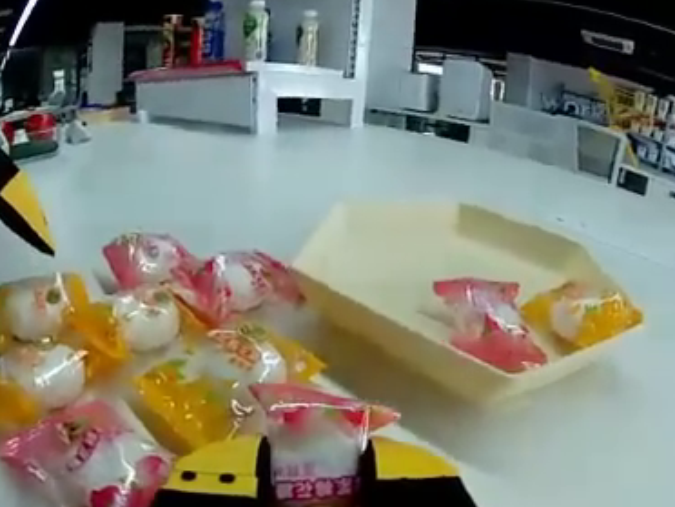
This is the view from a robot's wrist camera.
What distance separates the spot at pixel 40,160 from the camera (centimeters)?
54.8 centimeters
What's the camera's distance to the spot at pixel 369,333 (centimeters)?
16.4 centimeters
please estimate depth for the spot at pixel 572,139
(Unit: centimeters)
143.1 centimeters
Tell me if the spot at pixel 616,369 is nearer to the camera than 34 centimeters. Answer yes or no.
Yes
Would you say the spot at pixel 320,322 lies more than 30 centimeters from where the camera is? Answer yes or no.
No
